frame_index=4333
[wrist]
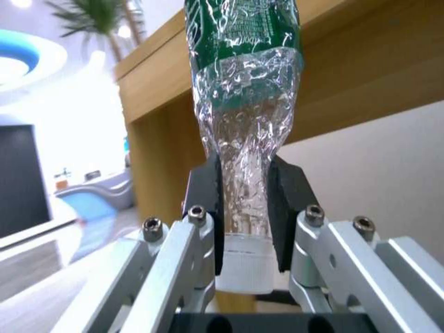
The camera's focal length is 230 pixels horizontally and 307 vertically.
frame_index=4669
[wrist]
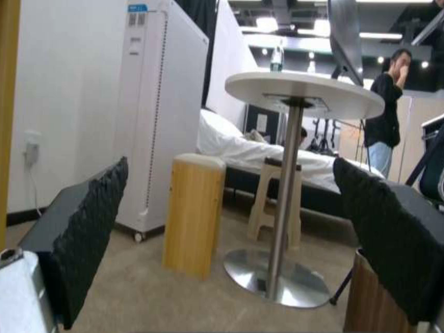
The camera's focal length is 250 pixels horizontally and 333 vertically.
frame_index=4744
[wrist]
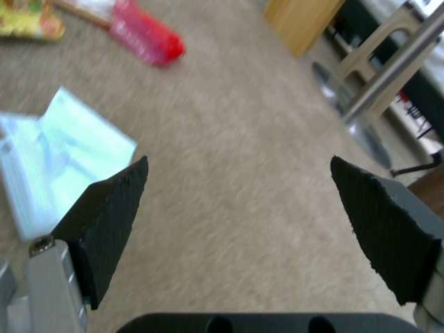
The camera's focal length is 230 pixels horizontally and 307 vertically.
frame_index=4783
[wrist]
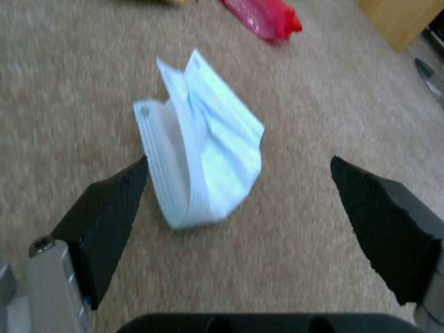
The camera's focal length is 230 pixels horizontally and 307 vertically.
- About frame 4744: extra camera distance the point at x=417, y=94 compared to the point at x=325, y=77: 737 millimetres
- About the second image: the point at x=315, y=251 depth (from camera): 1789 millimetres
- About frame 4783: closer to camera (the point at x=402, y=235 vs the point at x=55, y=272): The point at x=55, y=272
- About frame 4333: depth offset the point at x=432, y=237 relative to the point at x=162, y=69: 323 millimetres
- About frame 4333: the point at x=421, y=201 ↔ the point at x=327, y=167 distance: 290 millimetres
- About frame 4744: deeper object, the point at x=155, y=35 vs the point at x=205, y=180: The point at x=155, y=35
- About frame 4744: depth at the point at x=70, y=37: 268 millimetres
